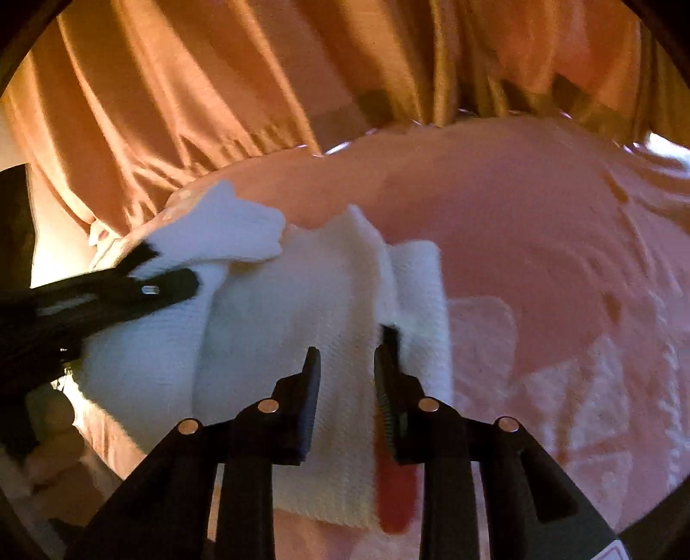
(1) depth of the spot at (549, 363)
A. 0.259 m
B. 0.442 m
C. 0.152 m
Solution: C
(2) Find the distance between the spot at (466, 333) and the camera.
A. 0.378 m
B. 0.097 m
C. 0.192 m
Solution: C
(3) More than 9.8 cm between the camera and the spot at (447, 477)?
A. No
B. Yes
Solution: A
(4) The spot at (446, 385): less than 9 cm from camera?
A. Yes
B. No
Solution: B
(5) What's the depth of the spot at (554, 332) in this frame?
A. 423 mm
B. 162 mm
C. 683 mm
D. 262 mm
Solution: B
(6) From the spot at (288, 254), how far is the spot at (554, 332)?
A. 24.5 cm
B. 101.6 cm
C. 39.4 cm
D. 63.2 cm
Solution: A
